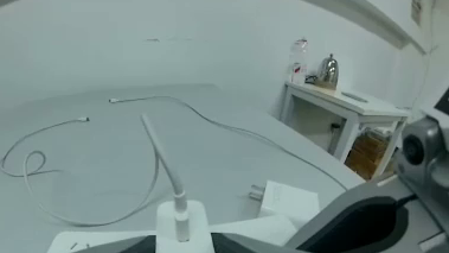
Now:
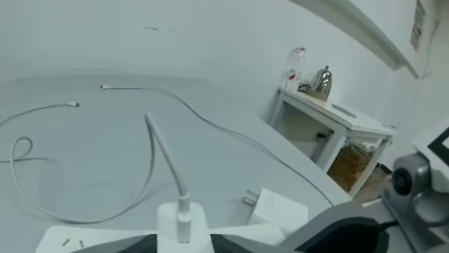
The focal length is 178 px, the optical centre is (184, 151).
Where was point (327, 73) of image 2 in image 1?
[332, 61]
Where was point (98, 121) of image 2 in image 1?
[107, 133]
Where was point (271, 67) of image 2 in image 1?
[275, 62]
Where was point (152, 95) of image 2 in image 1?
[158, 103]
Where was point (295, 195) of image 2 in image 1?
[306, 186]
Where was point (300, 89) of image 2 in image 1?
[307, 81]
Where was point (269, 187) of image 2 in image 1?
[276, 179]
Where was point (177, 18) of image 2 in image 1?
[175, 26]
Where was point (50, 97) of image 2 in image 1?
[61, 115]
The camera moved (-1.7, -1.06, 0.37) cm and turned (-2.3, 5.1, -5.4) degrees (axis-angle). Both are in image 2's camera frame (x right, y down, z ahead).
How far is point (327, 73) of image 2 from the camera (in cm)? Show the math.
Same point in image 1: (332, 61)
Lens distortion: too large to triangulate
Depth ≈ 95.8 cm
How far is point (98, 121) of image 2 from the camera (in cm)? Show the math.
Same point in image 1: (107, 133)
Lens distortion: too large to triangulate
Depth ≈ 36.8 cm
